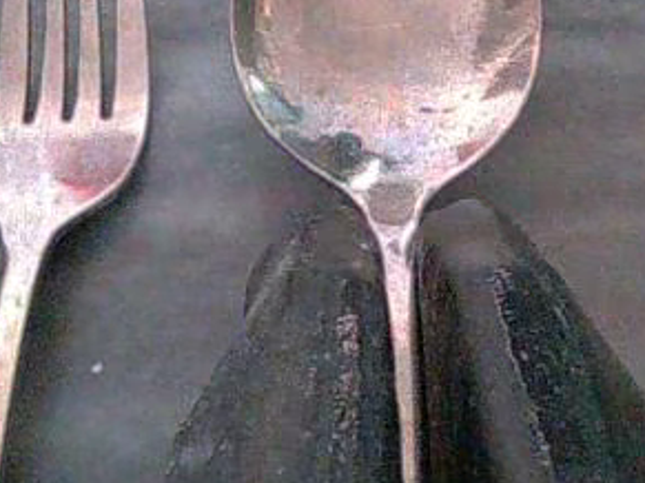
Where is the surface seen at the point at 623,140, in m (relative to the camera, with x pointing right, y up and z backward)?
(0.043, 0.014, -0.126)

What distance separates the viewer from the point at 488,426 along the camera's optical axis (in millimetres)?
65

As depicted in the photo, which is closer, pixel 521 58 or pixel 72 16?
pixel 521 58

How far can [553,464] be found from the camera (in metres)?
0.061

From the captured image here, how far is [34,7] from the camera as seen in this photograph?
0.150m

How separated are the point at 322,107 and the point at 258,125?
0.60 inches

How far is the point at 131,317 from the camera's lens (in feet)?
0.376

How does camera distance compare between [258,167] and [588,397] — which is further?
[258,167]

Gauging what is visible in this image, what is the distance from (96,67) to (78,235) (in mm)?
31

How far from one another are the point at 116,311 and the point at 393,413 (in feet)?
0.186

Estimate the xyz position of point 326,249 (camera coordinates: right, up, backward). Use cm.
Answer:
(0.0, -0.1, -9.0)

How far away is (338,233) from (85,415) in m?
0.038

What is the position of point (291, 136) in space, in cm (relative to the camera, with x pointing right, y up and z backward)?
(-0.4, 1.4, -11.9)

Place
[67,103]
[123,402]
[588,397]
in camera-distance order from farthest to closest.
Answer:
[67,103] → [123,402] → [588,397]

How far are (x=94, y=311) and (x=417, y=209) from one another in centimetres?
4.3

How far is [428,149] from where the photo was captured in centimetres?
11.7

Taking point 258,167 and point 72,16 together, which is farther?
point 72,16

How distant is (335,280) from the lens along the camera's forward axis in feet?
0.263

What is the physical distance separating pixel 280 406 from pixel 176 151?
0.233 feet

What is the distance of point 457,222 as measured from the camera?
3.88 inches

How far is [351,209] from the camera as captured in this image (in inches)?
4.34

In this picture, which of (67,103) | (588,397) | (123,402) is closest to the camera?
(588,397)

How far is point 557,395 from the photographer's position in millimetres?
66
